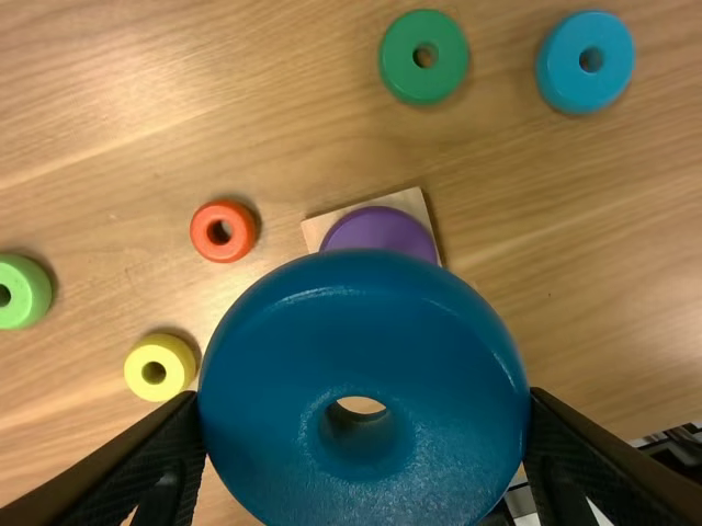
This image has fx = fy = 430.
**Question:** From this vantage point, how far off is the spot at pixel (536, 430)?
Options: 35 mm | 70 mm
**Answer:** 70 mm

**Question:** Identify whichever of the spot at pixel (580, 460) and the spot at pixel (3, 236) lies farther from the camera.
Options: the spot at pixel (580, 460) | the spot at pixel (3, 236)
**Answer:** the spot at pixel (3, 236)

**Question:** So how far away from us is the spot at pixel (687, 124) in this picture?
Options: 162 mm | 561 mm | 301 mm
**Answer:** 301 mm

